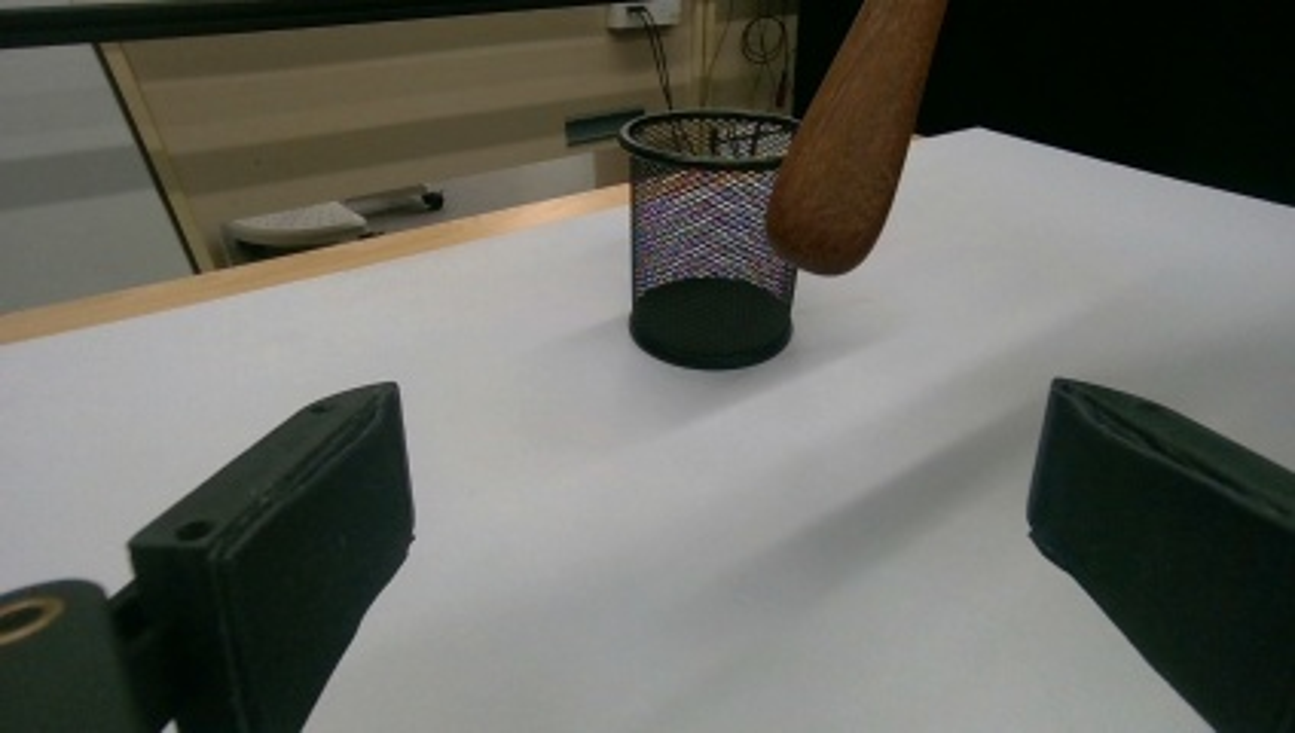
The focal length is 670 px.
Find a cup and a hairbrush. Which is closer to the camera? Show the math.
Cup: at (713, 251), depth: about 28.1 cm
Hairbrush: at (847, 138), depth: about 16.5 cm
Depths: 16.5 < 28.1
Closer to the camera: hairbrush
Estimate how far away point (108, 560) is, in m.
0.219
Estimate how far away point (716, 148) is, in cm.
31.8
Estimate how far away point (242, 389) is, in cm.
30.1
